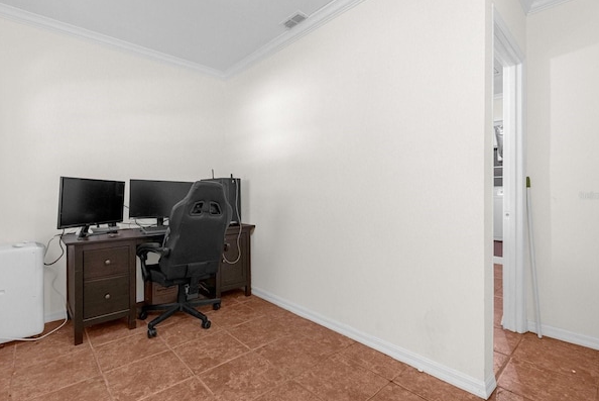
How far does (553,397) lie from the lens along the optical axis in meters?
1.79

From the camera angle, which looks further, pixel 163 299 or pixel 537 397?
pixel 163 299

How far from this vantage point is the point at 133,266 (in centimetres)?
269

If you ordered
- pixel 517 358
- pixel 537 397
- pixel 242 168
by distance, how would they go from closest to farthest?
pixel 537 397 → pixel 517 358 → pixel 242 168

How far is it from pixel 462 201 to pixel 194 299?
278 cm

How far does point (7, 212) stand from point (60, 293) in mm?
869

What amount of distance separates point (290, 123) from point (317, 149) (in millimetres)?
494

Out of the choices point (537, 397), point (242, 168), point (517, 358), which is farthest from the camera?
point (242, 168)

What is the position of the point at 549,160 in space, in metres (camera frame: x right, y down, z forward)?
(2.05, -0.33, 2.54)

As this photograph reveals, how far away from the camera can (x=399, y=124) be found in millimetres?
2228

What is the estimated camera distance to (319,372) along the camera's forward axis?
2052mm

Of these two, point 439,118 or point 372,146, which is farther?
point 372,146

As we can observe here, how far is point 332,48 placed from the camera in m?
2.71

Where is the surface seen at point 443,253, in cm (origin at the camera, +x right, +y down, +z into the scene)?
(94, 34, 201)

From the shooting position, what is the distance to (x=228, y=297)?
11.5 feet

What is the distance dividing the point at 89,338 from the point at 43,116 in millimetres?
2071

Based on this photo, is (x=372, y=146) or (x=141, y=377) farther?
(x=372, y=146)

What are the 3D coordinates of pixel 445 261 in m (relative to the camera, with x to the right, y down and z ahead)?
(0.95, 0.39, 2.00)

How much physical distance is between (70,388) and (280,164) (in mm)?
2411

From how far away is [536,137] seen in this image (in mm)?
2598

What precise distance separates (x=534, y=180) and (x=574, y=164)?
27 cm

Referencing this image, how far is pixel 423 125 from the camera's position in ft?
6.88

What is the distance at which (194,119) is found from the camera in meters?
3.88
